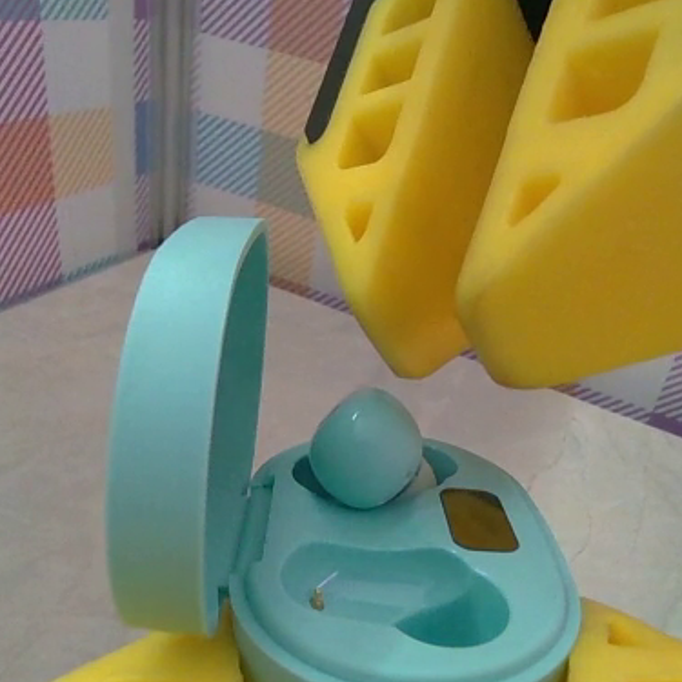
Is it the teal charging case at (421, 659) or the light blue earbud at (366, 451) that's closer to the camera? the teal charging case
I'm curious how wide the light blue earbud at (366, 451) is. Give it in mm. No need to be exact. Spell it out. sixteen millimetres
How far do you reckon the light blue earbud at (366, 451) is from the teal charging case at (421, 659), in mm? No need to be exact. Spell it out. twenty-nine millimetres
